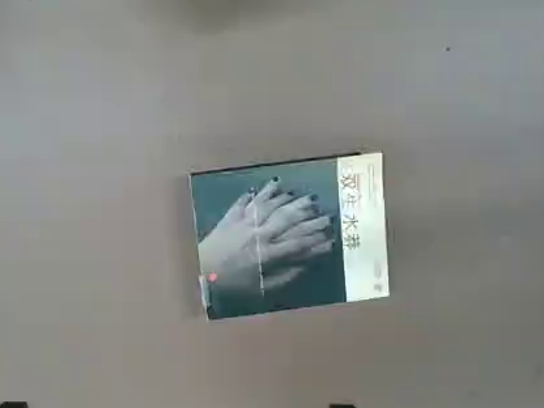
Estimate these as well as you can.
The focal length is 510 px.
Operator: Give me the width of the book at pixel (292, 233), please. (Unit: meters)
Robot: 0.210 meters
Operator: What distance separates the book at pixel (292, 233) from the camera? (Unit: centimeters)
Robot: 56.2 centimeters
